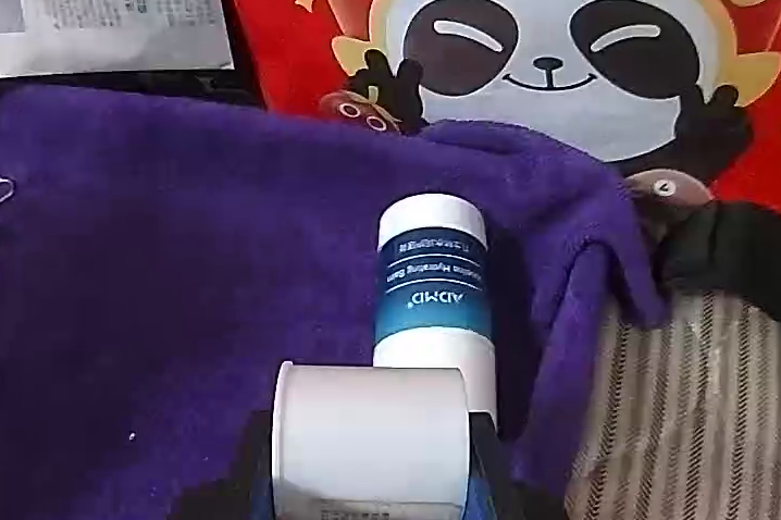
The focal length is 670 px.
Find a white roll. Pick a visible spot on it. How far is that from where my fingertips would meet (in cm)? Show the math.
Where the fingertips would meet: pixel (376, 445), depth ~ 12.9 cm
White roll: pixel (370, 446), depth ~ 9.8 cm
Forward = object depth - fingertip depth = 9.8 - 12.9 = -3.1 cm
Right of the fingertips ~ -0.1 cm
Down from the fingertips ~ -0.9 cm
Distance = sqrt(forward**2 + right**2 + down**2) = sqrt((-3.1)**2 + (-0.1)**2 + (-0.9)**2) = 3.2 cm
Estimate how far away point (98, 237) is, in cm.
25.8
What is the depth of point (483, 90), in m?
0.212
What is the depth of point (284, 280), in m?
0.237
